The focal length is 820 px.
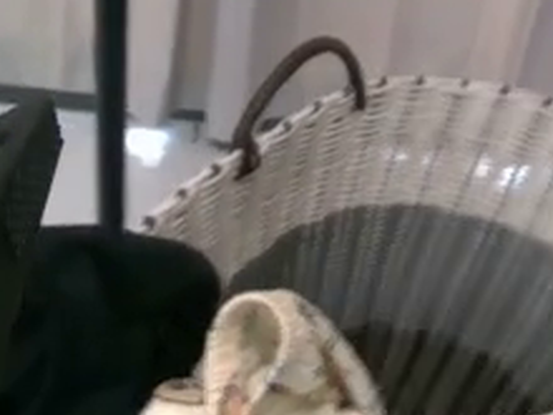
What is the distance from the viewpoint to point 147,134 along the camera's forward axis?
1379 millimetres

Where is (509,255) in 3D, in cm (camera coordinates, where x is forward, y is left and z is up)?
(80.5, -23.1, -4.6)

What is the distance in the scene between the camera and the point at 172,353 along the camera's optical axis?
450 mm

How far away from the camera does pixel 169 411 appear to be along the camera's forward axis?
42.6 centimetres

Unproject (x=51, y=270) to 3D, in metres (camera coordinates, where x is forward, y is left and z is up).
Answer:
(0.408, 0.111, -0.030)

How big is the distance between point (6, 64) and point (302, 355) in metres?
1.163

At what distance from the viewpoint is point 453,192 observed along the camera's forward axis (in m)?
0.776

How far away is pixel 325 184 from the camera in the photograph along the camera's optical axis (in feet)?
2.306

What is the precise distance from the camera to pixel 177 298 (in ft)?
1.477

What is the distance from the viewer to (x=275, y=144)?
610 mm

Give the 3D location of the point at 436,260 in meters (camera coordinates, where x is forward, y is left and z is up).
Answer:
(0.821, -0.161, -0.052)

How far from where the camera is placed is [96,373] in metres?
0.419

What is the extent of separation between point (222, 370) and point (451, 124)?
16.73 inches

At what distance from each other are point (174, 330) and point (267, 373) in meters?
0.102

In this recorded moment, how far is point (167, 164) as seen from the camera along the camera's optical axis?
1.342m
